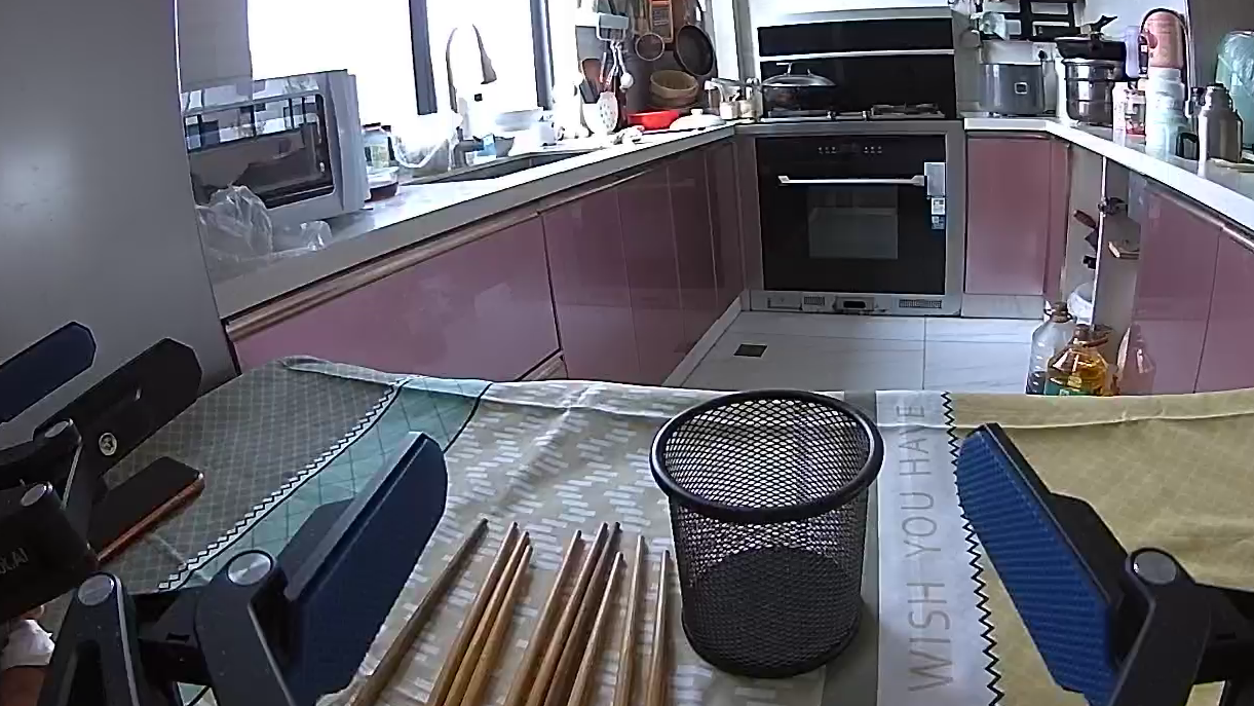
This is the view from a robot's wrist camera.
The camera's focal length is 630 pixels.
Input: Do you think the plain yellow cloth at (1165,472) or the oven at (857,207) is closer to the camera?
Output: plain yellow cloth
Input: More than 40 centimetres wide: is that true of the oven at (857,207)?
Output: Yes
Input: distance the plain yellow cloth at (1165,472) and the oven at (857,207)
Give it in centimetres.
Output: 218.2
